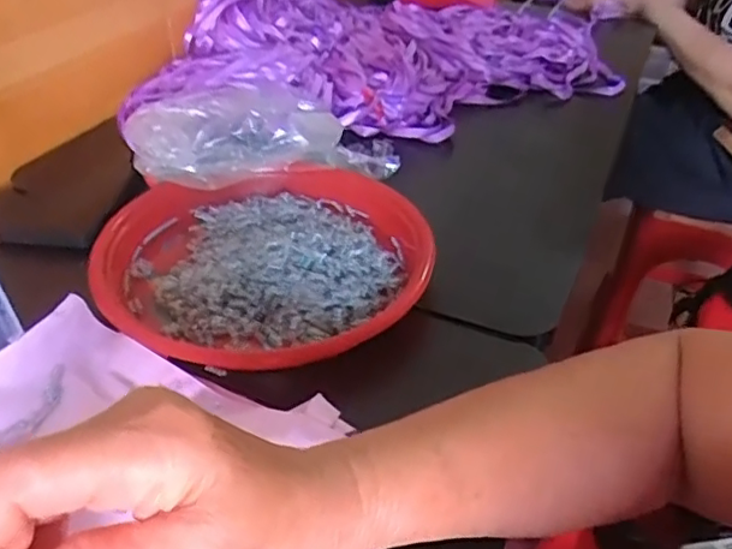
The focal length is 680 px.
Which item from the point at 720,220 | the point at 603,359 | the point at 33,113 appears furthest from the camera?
the point at 720,220

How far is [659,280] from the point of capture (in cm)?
162.4

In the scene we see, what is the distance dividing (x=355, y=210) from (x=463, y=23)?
406 mm

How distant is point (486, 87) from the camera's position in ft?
2.565

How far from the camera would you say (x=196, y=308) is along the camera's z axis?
18.02 inches

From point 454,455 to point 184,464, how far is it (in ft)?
0.400

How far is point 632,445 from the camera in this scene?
0.316m

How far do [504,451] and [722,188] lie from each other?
37.32 inches

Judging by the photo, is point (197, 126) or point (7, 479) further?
point (197, 126)

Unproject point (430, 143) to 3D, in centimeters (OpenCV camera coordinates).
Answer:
(6.7, -13.5, 70.0)

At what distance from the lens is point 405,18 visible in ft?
2.670

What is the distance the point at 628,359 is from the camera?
1.165 feet

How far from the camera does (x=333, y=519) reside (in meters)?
0.244

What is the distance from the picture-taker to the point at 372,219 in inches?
22.38

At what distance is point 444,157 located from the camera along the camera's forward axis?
721 millimetres

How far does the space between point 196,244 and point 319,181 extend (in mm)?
123

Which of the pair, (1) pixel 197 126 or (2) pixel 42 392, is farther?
(1) pixel 197 126

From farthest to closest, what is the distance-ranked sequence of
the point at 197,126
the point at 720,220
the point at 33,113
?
the point at 720,220, the point at 33,113, the point at 197,126

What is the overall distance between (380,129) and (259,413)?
15.10 inches

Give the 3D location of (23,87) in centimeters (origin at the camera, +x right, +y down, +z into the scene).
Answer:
(-32.5, -17.8, 64.4)

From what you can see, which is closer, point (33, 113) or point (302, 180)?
point (302, 180)

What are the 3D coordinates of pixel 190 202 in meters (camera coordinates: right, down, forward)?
(-0.147, -0.061, 0.571)

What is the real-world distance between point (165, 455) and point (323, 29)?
64.9 cm
